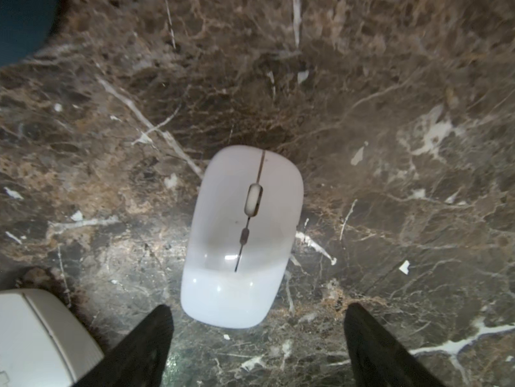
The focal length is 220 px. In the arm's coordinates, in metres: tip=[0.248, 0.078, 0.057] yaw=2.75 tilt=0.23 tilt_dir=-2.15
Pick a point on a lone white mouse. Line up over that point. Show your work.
Lone white mouse: at (241, 234)
Where the gripper would land: (257, 279)
Gap right in the image ≈ -0.008 m
Gap up in the image ≈ 0.026 m
Image right, in the arm's axes = (cos(yaw), sin(yaw)) = (cos(2.75), sin(2.75)) = (-0.924, 0.382)
Image up, in the arm's axes = (-sin(yaw), cos(yaw)) = (-0.382, -0.924)
Move = gap right · image right + gap up · image up = -0.008 · (-0.924, 0.382) + 0.026 · (-0.382, -0.924) = (-0.003, -0.027) m
Target = tip + move = (0.248, 0.078) + (-0.003, -0.027) = (0.245, 0.051) m
Distance to move = √((-0.003)² + (-0.027)²) = 0.027 m
Lined up before the move (within 0.02 m)? 0.027 ≥ 0.02, so no
